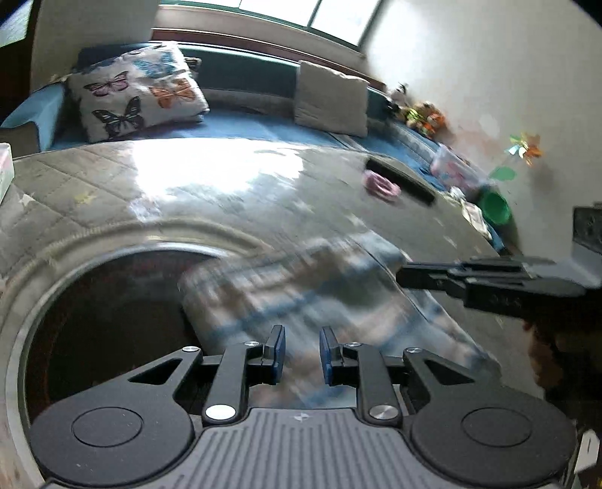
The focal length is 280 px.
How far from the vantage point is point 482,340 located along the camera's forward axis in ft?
0.951

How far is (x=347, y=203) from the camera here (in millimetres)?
389

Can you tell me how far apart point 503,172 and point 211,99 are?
189.3 centimetres

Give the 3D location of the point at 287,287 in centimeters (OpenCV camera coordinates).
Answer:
(-1.3, 1.8, 21.1)

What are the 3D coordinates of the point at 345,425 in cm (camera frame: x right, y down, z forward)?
(1.0, 4.0, 6.0)

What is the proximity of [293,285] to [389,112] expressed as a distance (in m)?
2.353

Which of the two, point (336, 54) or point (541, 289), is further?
point (336, 54)

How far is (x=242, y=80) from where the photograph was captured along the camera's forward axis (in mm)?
1425

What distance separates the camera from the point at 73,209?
0.210 meters

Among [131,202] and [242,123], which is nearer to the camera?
[131,202]

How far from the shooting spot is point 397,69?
2.057m

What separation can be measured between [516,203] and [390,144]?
3.512 ft

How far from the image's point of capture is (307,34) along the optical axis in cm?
192.6

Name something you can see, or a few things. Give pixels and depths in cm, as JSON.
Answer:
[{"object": "blue-and-white striped garment", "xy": [301, 285], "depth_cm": 21.7}, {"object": "grey quilted table cover", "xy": [225, 187], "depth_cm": 31.6}]

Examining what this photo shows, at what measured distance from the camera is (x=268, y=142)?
450mm

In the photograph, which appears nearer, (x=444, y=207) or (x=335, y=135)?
(x=444, y=207)

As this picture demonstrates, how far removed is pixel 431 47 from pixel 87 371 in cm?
278.4

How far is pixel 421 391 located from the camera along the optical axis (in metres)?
0.074
